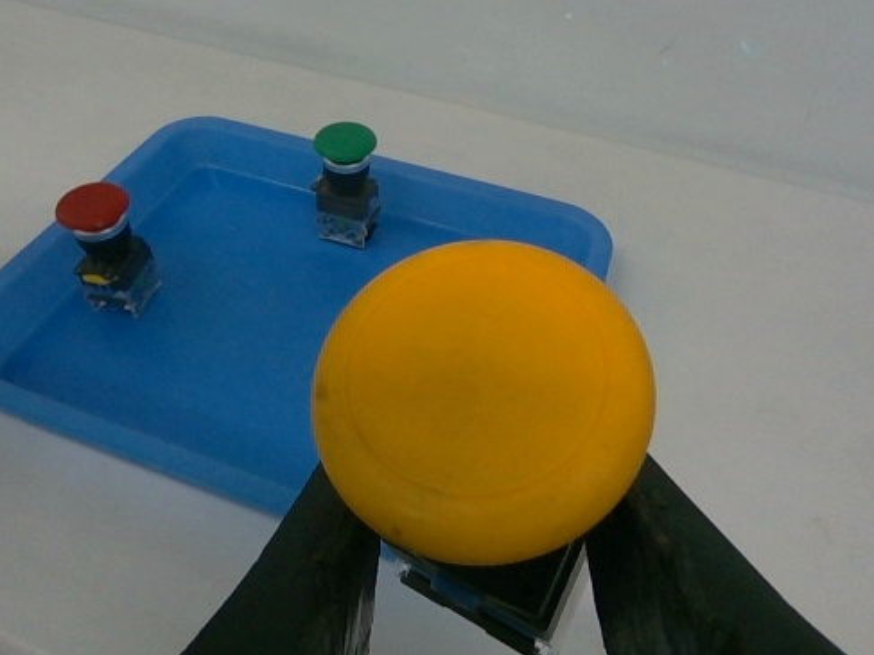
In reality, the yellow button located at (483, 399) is 1.4 inches wide.
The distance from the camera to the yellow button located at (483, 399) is 2.8 inches.
